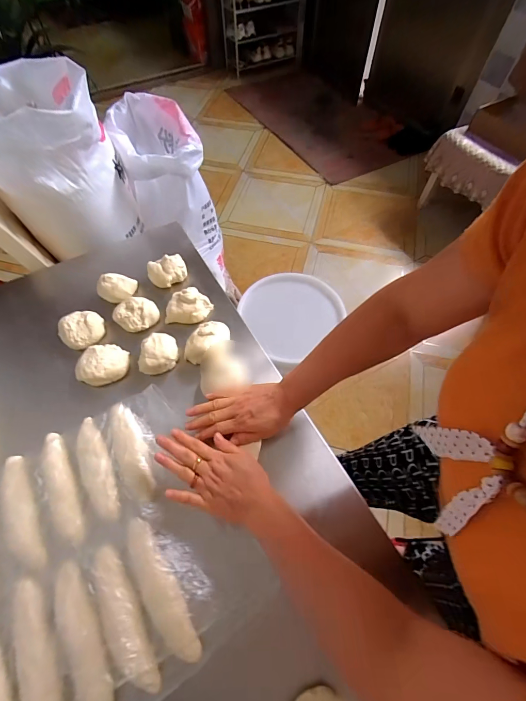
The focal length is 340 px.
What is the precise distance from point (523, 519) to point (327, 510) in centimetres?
58.0

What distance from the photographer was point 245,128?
2269 millimetres

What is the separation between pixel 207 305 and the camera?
0.648 m

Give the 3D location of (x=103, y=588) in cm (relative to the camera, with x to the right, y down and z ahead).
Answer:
(-19.6, 28.8, 43.0)

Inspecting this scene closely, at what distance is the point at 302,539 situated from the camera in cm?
40.0

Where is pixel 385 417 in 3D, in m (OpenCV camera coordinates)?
(0.463, 0.244, 1.312)

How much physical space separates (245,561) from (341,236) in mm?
1647

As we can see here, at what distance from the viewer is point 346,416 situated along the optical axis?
131.1cm

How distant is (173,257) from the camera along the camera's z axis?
674 mm

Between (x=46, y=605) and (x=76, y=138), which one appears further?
(x=76, y=138)

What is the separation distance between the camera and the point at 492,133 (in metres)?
1.544

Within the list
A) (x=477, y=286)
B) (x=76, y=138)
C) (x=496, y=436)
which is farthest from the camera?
(x=76, y=138)

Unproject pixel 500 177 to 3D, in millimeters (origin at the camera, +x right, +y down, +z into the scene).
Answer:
(1065, -786, 1491)

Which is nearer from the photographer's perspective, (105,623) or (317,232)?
(105,623)

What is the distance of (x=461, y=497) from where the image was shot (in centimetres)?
26.8

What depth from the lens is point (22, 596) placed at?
1.419ft

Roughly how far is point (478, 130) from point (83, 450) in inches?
81.24

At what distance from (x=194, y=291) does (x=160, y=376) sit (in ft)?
0.554

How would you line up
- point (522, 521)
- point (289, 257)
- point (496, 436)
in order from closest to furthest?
1. point (522, 521)
2. point (496, 436)
3. point (289, 257)

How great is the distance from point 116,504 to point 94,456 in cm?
7.9

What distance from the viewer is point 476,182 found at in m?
1.522

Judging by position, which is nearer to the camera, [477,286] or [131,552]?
[477,286]

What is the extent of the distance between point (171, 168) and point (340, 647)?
2.708 feet
